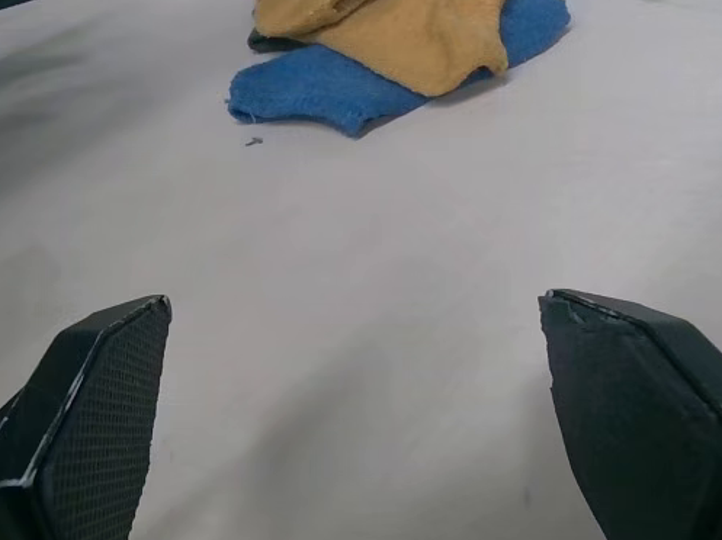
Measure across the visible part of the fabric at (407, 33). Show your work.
True span ≈ 9.4 cm
Edge pixels: (317, 42), (498, 24)
Apparent span = √((498 - 317)² + (42 - 24)²) = 182 px
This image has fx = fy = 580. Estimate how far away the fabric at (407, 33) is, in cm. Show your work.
Distance from the camera = focal length · true span / apparent span = 580 · 9.4 / 182 = 30.0 cm
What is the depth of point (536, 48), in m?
0.266
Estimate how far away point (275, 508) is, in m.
0.137
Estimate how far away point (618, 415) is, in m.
0.074
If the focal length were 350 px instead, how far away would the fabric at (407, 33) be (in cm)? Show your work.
Distance from the camera = focal length · true span / apparent span = 350 · 9.4 / 182 = 18.1 cm
